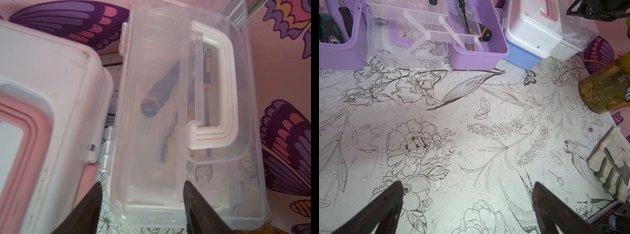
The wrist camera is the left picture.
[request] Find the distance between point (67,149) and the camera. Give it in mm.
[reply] 95 millimetres
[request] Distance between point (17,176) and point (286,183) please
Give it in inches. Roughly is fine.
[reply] 16 inches
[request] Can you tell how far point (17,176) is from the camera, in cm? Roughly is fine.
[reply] 8 centimetres
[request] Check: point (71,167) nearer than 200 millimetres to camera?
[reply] yes
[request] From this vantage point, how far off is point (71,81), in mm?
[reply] 107 millimetres
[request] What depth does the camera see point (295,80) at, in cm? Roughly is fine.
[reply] 24 centimetres
